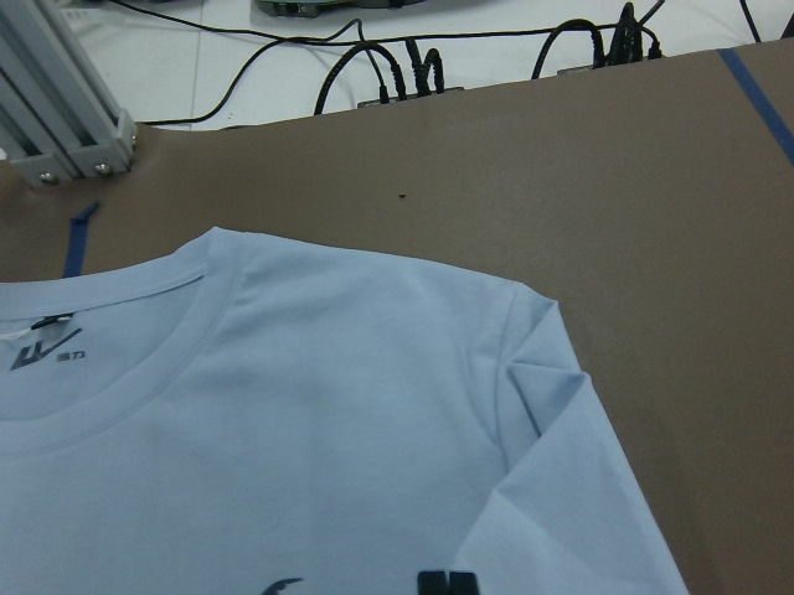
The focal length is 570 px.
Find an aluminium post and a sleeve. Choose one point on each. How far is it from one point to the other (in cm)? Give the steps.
Aluminium post: at (62, 112), depth ≈ 30.9 cm
Sleeve: at (571, 497), depth ≈ 22.9 cm
Difference in the image plane ≈ 30.9 cm
Depth difference = 30.9 − 22.9 = 8.0 cm
Straight-line distance = √(difference in the image plane² + depth difference²) = √(30.9² + 8.0²) = 31.9 cm
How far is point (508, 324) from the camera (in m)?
0.268
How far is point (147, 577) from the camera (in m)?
0.229
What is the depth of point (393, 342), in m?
0.274
